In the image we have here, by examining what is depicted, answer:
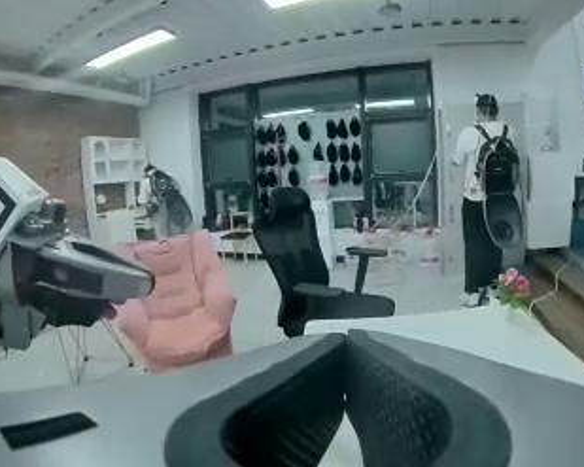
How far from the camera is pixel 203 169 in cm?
442.5

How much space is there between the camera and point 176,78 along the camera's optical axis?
12.811 feet

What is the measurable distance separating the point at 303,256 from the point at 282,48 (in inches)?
119.06

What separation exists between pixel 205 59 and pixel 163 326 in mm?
3559

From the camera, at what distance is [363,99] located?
3.410 metres

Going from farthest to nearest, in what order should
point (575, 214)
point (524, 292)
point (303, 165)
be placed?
point (303, 165), point (575, 214), point (524, 292)

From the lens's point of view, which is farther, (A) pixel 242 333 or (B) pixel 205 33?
(B) pixel 205 33

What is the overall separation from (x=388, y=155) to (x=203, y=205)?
288.3 cm

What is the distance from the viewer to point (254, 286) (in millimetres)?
3310

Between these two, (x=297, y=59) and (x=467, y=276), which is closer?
(x=467, y=276)

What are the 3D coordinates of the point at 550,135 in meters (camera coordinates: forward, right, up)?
(2.151, 2.752, 0.991)

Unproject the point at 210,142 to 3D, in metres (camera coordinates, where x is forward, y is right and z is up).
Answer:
(4.335, -1.303, 1.381)

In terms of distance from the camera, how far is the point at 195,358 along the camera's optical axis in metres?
1.431

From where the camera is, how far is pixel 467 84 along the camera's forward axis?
8.669 feet

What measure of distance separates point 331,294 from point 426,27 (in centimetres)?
334.9

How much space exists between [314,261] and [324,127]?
8.458ft

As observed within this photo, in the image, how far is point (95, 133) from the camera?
3646mm

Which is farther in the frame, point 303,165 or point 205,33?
point 303,165

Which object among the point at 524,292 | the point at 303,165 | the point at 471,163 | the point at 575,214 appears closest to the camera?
the point at 524,292

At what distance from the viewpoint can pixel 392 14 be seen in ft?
5.820

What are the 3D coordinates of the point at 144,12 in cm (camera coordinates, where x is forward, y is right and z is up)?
(219.4, -153.5, 203.7)

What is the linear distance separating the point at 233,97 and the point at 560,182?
4.454 metres

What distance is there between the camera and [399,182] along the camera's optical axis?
349.4 cm
